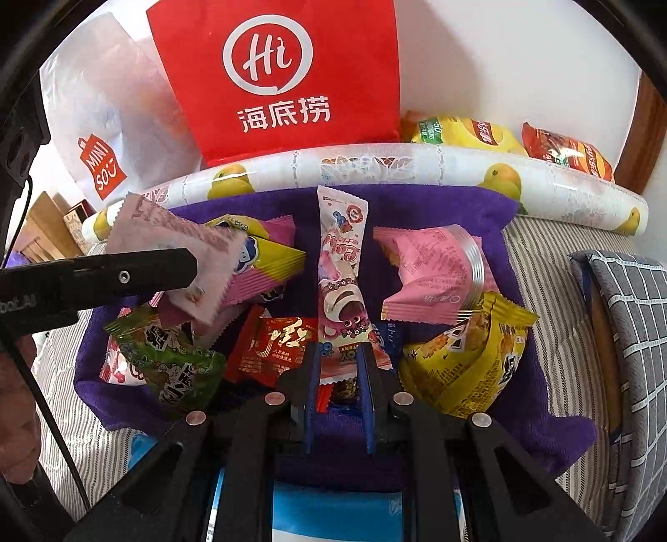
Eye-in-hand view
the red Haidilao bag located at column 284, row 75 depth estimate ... 17 cm
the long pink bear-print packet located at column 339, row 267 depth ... 14 cm
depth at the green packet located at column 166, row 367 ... 12 cm
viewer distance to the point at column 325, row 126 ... 21 cm
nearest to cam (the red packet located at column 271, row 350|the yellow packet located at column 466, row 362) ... the yellow packet
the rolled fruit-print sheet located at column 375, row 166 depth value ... 19 cm
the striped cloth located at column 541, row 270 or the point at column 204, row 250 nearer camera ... the point at column 204, row 250
